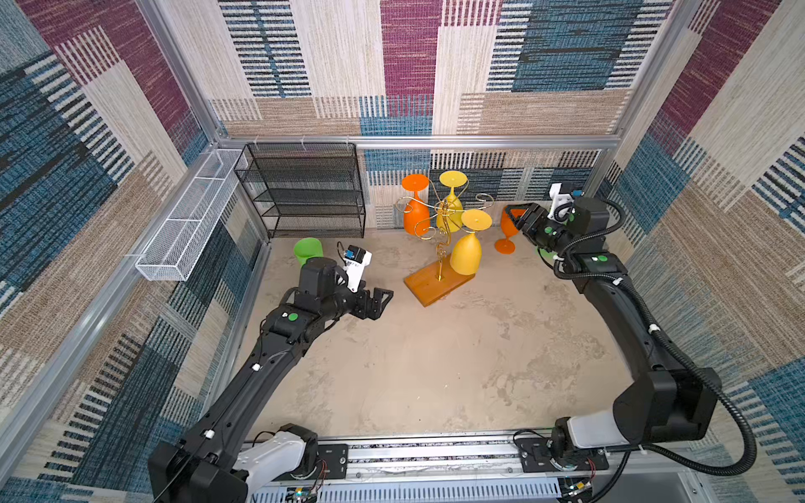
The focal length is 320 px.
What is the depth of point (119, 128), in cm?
63.3
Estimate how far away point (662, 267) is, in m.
0.83
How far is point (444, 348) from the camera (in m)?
0.93
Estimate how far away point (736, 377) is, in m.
0.65
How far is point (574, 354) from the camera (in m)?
0.93
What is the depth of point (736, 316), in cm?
64.5
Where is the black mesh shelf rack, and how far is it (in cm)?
(300, 190), 113.0 cm
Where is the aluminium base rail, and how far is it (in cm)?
(473, 470), 73.9 cm
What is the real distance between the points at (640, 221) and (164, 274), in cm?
121.7
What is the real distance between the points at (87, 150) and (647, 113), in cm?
129.8
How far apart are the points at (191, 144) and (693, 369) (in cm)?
115.0
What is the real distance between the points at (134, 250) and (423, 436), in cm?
77.4
